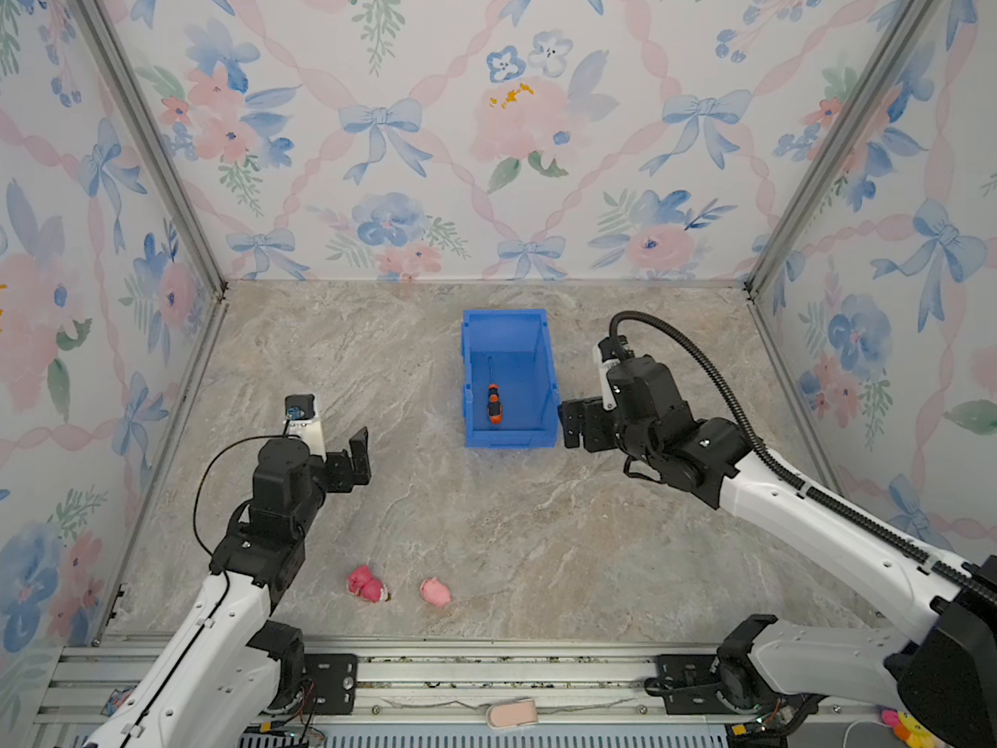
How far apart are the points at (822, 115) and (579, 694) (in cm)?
99.6
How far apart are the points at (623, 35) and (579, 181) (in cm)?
26.1
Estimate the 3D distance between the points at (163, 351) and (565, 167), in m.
0.83
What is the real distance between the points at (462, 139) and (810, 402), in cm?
82.8
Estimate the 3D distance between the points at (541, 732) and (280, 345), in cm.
78.5
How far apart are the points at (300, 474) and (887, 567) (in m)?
0.54
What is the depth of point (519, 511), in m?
0.91
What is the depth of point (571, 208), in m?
1.12
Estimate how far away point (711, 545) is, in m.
0.88
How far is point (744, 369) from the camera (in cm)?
108.6
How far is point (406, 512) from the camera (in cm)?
90.7
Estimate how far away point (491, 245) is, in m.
1.19
